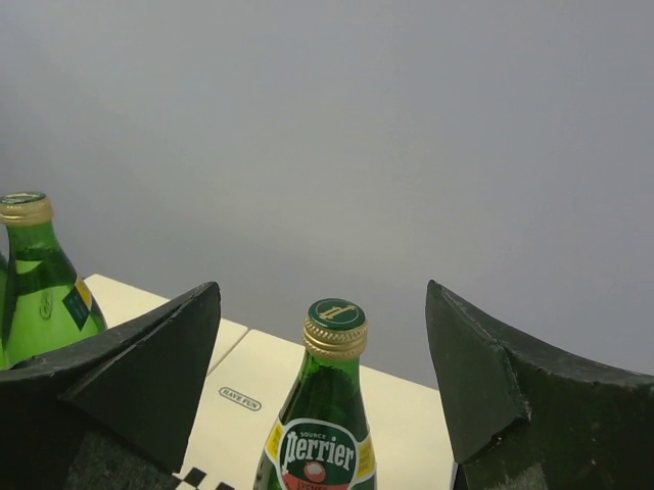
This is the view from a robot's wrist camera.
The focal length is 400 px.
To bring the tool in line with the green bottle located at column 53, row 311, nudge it left.
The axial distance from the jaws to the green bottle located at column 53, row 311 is 5.7cm.
